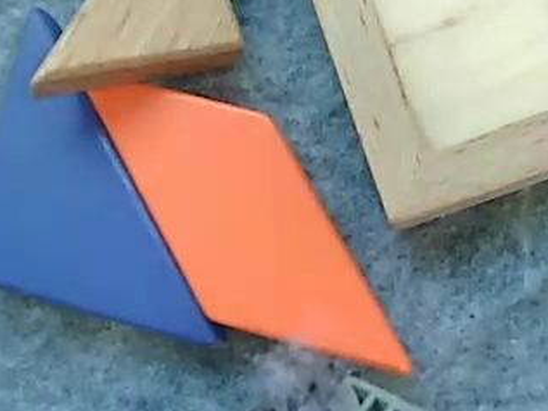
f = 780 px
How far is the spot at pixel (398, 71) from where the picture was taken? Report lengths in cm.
It's about 13.3 cm away.
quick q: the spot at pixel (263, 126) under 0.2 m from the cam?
yes
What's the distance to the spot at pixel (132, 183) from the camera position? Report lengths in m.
Looks like 0.134 m.
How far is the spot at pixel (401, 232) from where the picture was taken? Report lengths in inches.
5.2 in, roughly.
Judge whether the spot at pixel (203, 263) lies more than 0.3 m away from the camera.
no
